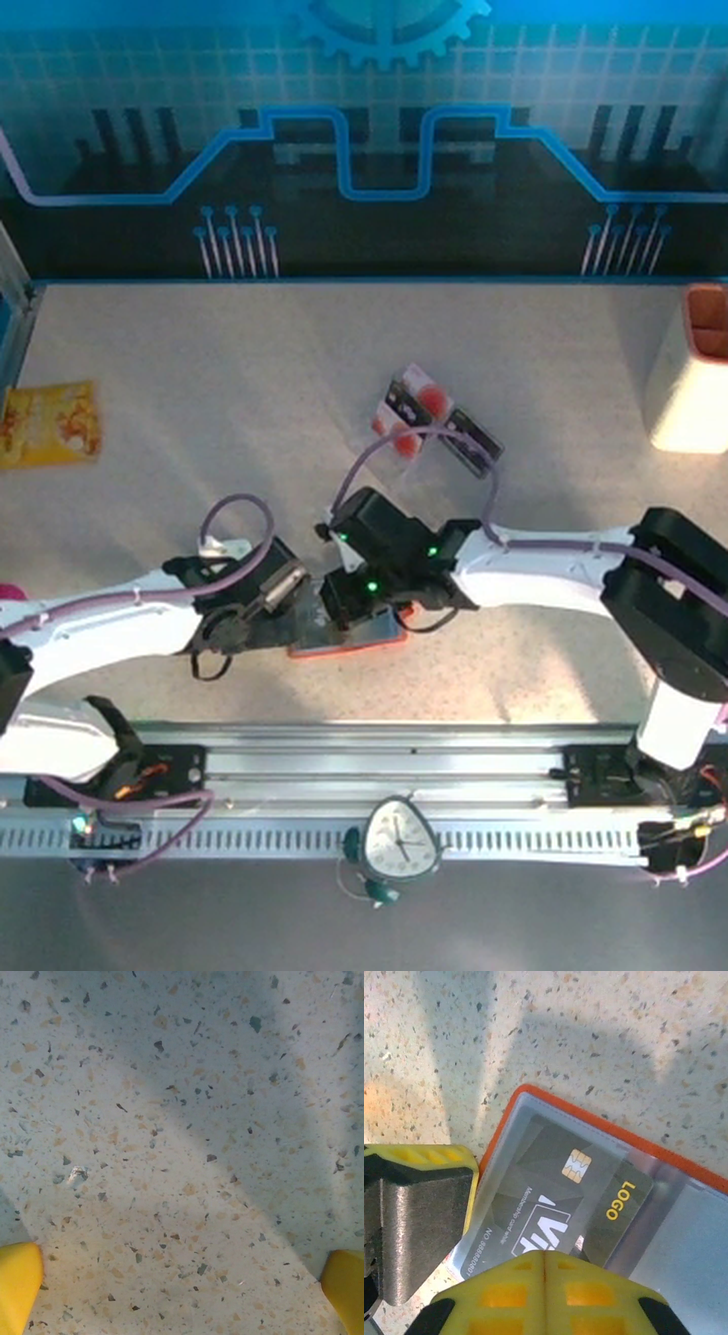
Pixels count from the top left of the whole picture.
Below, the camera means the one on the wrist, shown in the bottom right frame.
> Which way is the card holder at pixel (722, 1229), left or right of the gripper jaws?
Right, as far as I can tell.
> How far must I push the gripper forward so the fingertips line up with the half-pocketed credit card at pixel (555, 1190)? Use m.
Estimated 0.037 m.
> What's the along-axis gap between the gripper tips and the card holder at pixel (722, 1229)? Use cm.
Roughly 0.6 cm.
